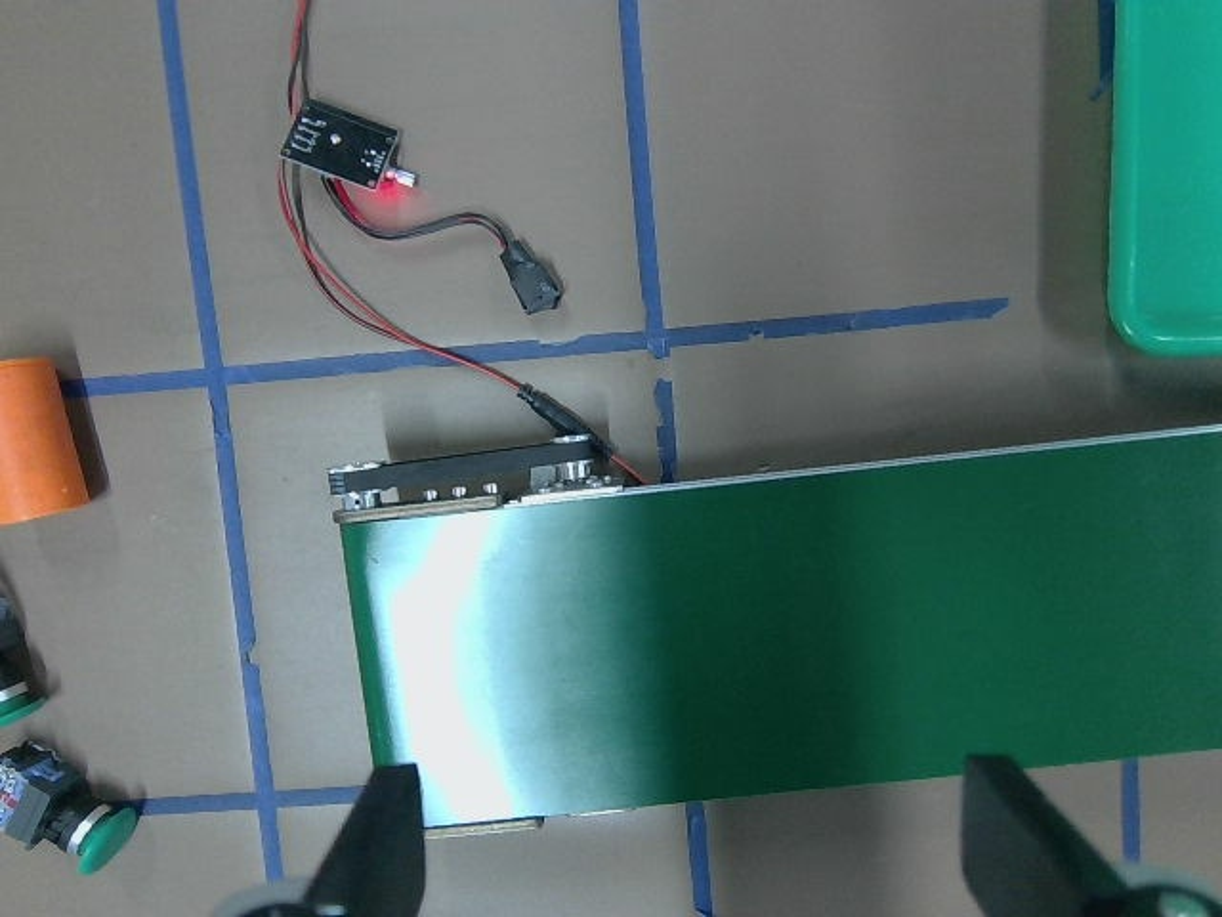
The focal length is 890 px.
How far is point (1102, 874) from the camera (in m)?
0.111
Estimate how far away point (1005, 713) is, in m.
0.411
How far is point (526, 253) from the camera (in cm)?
45.8
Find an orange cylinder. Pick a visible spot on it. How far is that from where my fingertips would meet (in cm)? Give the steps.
Where the fingertips would meet: pixel (685, 779), depth: about 16.0 cm
Orange cylinder: pixel (41, 467), depth: about 44.7 cm
Ahead = object depth - fingertip depth = 44.7 - 16.0 = 28.7 cm
Right of the fingertips: about -30.4 cm
Down from the fingertips: about -5.5 cm
Distance = sqrt(ahead^2 + right^2 + down^2) = sqrt(28.7^2 + (-30.4)^2 + (-5.5)^2) = 42.2 cm
